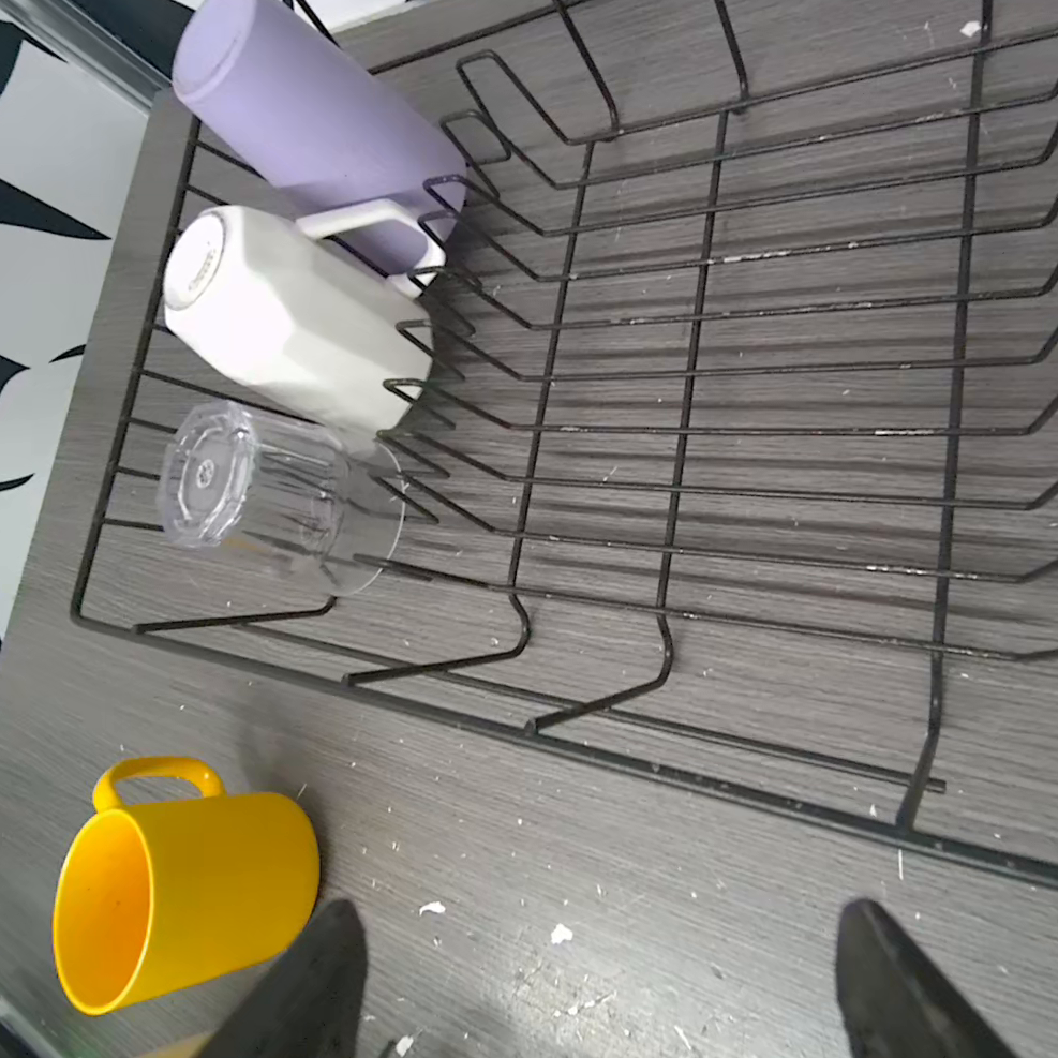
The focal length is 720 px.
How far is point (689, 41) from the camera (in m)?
0.390
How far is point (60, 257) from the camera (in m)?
0.658
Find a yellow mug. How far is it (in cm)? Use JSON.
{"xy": [189, 883], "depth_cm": 32.3}
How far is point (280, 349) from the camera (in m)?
0.325
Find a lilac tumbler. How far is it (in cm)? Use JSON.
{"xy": [317, 124], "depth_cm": 33.4}
